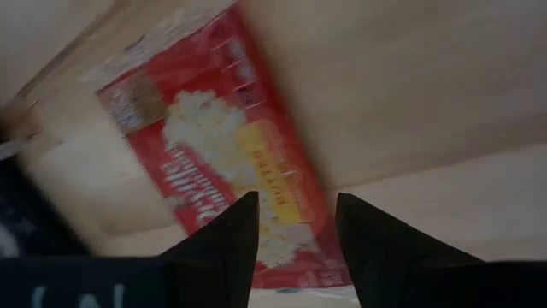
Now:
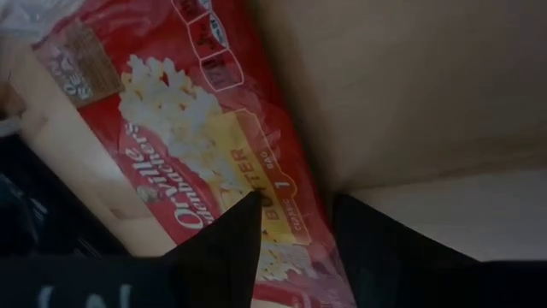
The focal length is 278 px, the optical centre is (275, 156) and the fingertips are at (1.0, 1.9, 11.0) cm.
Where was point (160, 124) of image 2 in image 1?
[197, 138]
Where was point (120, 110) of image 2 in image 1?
[164, 132]
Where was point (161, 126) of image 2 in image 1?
[198, 140]
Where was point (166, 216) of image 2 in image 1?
[190, 221]
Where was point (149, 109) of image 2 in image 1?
[190, 128]
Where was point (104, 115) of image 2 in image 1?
[149, 137]
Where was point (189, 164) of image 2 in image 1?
[217, 168]
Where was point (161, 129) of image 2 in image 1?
[198, 142]
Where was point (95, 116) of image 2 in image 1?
[140, 140]
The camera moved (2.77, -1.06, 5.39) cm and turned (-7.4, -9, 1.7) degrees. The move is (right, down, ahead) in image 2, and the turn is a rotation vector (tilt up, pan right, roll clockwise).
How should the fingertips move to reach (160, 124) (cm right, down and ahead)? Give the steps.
In image 1: (197, 138)
Lens distortion: small
With the camera's turn undone = (197, 138) rotated by (7.4, 9, -1.7) degrees = (241, 104)
Disparity in x = 241 - 160 = 81 px
Pixels from centre = 241 - 275 = -34 px
Depth = (focal length * move right - pixels from centre * move ahead) / disparity = (278 * 2.77 - (-34) * 5.39) / 81 = (770.06 - (-183.26)) / 81 = 953.32 / 81 = 11.8 cm
Right of the camera = (x - centre x) * depth / focal length = (160 - 275) * 11.8 / 278 = -4.9 cm
Down from the camera = (y - centre y) * depth / focal length = (124 - 156) * 11.8 / 278 = -1.4 cm
From the fingertips = (right, down, depth) - fingertips = (-4.9, -1.4, 11.8) - (1.0, 1.9, 11.0) = (-5.9, -3.3, 0.8) cm
Would closing now pinch that exact spot? no
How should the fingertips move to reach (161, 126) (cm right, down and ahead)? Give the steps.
In image 1: (198, 140)
Lens distortion: small
With the camera's turn undone = (198, 140) rotated by (7.4, 9, -1.7) degrees = (242, 106)
Disparity in x = 242 - 161 = 81 px
Pixels from centre = 242 - 275 = -33 px
Depth = (focal length * move right - pixels from centre * move ahead) / disparity = (278 * 2.77 - (-33) * 5.39) / 81 = (770.06 - (-177.87)) / 81 = 947.93 / 81 = 11.7 cm
Right of the camera = (x - centre x) * depth / focal length = (161 - 275) * 11.7 / 278 = -4.8 cm
Down from the camera = (y - centre y) * depth / focal length = (126 - 156) * 11.7 / 278 = -1.3 cm
From the fingertips = (right, down, depth) - fingertips = (-4.8, -1.3, 11.7) - (1.0, 1.9, 11.0) = (-5.8, -3.2, 0.7) cm
Would closing now pinch that exact spot? no
